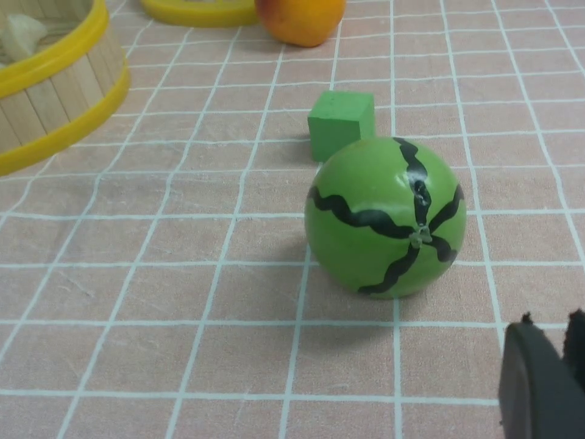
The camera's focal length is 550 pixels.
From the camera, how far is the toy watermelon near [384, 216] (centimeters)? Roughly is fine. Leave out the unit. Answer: 22
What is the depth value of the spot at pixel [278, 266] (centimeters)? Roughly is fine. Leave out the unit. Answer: 30
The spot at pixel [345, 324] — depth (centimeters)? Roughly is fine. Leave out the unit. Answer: 26
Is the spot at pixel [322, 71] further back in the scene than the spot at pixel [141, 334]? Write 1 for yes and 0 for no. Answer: 1
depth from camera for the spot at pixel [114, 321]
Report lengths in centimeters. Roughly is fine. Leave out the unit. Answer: 29
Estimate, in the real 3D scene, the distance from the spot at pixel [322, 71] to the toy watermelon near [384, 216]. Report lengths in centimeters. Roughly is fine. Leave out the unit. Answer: 26
